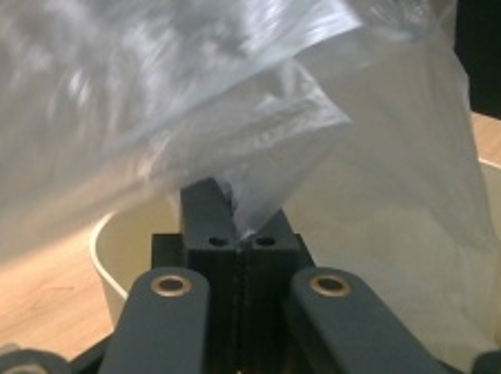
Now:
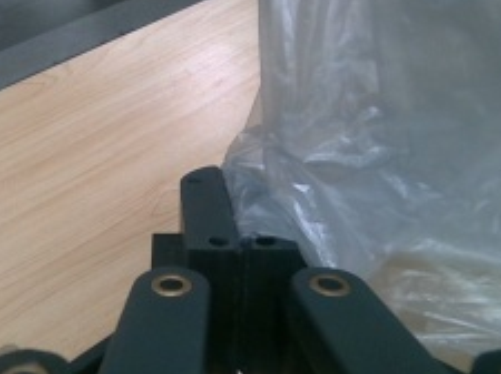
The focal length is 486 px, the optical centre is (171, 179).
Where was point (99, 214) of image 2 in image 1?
out of view
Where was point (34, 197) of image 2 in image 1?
out of view
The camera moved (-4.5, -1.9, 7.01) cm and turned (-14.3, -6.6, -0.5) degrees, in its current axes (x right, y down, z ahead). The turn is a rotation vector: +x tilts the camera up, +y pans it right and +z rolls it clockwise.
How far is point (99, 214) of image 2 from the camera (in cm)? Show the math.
Match in image 1: out of view, so can't triangulate
Estimated depth ≈ 29.0 cm
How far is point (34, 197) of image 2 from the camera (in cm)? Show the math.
Match in image 1: out of view, so can't triangulate
Estimated depth ≈ 30.5 cm
